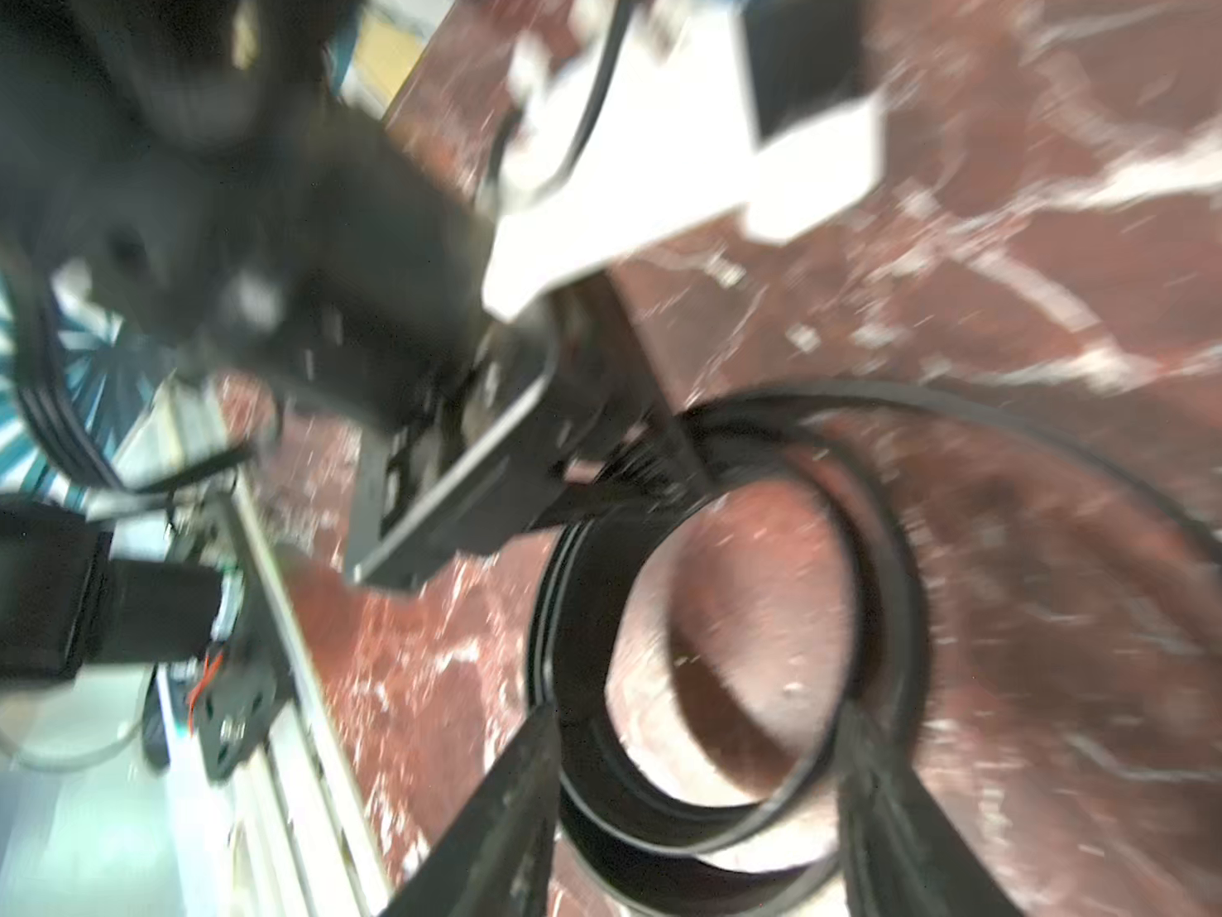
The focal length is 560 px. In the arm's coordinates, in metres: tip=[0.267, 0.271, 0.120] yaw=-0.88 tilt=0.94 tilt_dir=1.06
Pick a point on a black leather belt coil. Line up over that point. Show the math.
Black leather belt coil: pixel (637, 836)
Spot straight below the gripper: (843, 696)
Error right in the picture ≈ -0.060 m
Error up in the picture ≈ -0.037 m
Picture right, in the arm's axes = (cos(yaw), sin(yaw)) = (cos(-0.88), sin(-0.88)) = (0.637, -0.771)
Picture up, in the arm's axes = (-sin(yaw), cos(yaw)) = (0.771, 0.637)
Move = error right * picture right + error up * picture up = -0.060 * (0.637, -0.771) + (-0.037) * (0.771, 0.637) = (-0.067, 0.023) m
Target = tip + move = (0.267, 0.271) + (-0.067, 0.023) = (0.200, 0.294) m
Distance to move = sqrt((-0.067)^2 + 0.023^2) = 0.071 m
Already lined up (within 0.02 m)? 0.071 >= 0.02, so no
